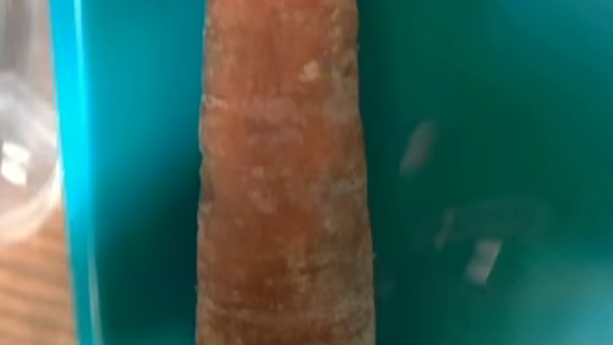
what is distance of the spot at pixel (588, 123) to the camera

It's about 74 millimeters away.

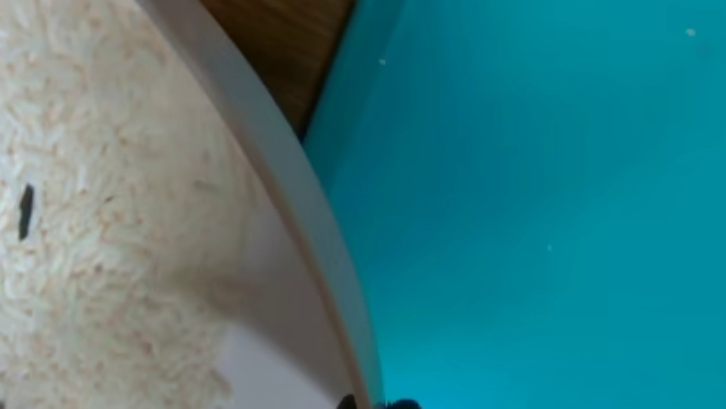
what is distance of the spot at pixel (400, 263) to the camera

It's about 245 millimeters away.

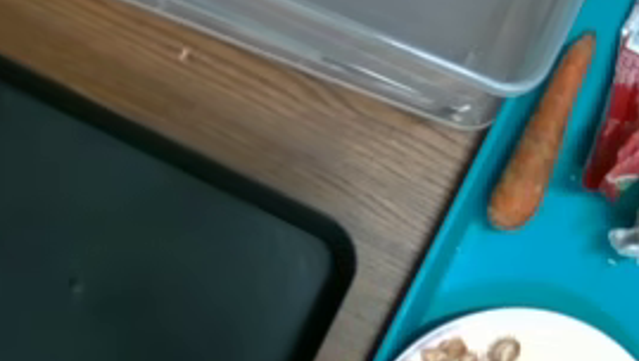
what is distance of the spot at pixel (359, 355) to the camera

It's about 431 millimeters away.

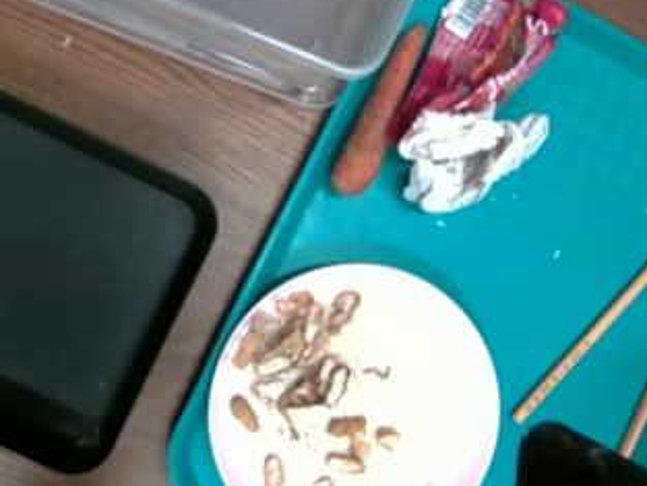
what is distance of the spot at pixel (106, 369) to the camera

It's about 414 millimeters away.

